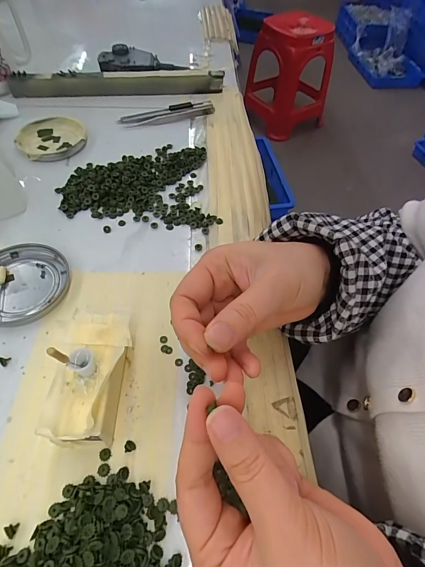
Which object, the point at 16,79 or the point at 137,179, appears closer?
the point at 137,179

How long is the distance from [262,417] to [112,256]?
0.191 m

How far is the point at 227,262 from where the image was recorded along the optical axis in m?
0.207

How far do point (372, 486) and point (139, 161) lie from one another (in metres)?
0.382

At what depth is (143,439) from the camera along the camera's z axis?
0.212 metres

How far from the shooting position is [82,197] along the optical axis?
1.090ft

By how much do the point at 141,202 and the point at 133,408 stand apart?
205 mm

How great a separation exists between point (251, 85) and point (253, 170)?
1.869m

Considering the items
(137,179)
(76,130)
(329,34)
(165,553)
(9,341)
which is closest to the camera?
(165,553)

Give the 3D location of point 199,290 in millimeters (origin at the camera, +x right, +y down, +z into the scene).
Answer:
(-8, 4, 197)

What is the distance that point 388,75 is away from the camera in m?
2.252

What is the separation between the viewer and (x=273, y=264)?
0.666ft

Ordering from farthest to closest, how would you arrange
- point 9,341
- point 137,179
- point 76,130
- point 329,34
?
point 329,34 > point 76,130 > point 137,179 > point 9,341

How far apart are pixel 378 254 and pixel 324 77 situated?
1.919 m

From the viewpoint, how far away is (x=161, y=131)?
1.451ft

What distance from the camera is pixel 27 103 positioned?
0.451 meters

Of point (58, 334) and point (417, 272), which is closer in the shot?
point (58, 334)

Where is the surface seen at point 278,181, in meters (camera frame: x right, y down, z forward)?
(0.205, -0.319, 1.006)

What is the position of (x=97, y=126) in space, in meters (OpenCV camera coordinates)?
(-0.150, -0.206, 0.424)

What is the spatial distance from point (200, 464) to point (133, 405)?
0.087 m

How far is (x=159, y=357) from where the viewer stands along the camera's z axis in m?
0.245

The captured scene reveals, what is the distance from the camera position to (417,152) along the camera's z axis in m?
1.754

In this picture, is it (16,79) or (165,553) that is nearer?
(165,553)
